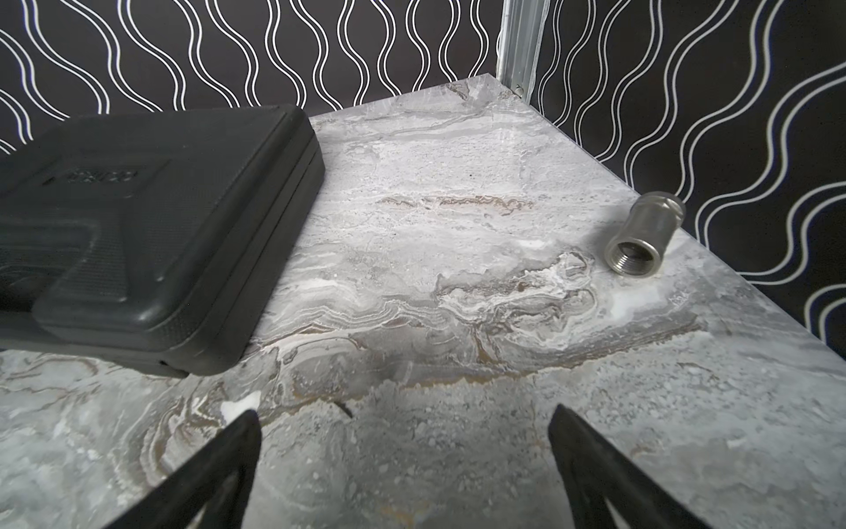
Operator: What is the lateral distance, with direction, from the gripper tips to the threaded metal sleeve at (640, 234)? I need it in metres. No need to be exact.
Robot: Right 0.13 m
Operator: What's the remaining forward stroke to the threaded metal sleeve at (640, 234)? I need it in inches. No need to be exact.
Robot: 4 in
